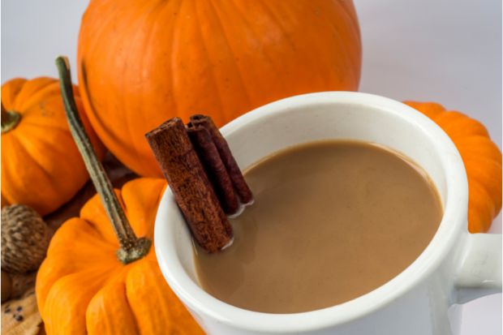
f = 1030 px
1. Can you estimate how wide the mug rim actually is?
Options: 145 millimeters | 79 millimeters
79 millimeters
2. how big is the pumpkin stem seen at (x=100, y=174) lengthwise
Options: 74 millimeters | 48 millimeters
74 millimeters
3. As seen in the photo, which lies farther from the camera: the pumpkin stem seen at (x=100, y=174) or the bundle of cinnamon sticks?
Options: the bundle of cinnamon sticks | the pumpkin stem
the pumpkin stem
